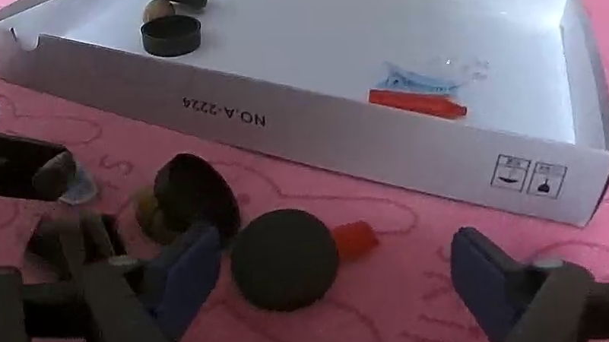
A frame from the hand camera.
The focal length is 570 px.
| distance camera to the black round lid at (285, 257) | 16.8 cm |
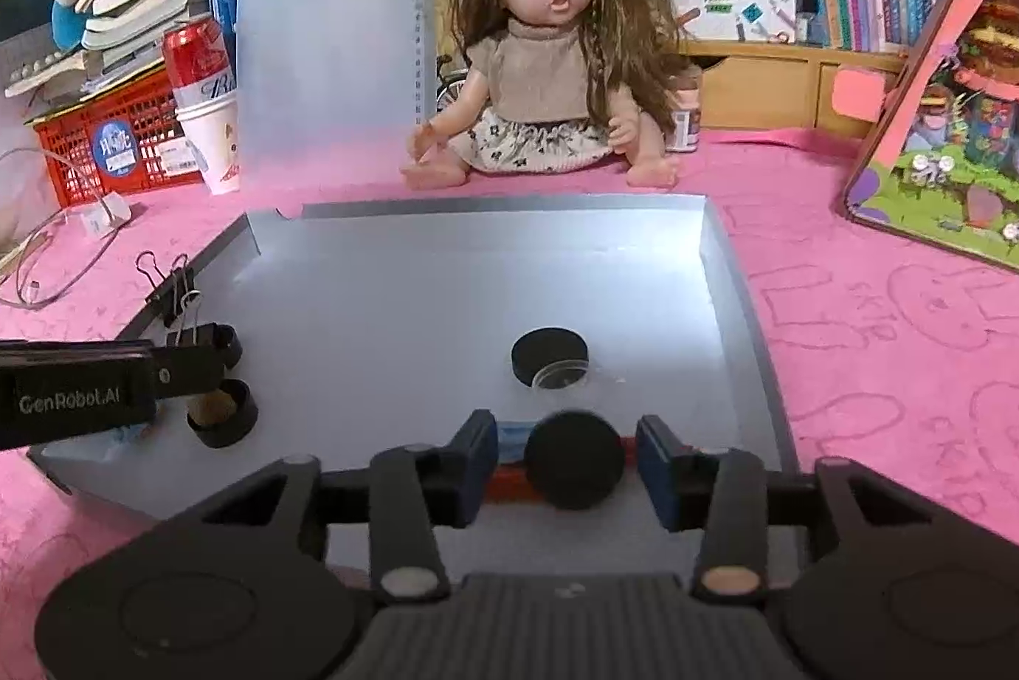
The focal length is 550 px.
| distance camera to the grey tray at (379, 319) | 26.9 cm |
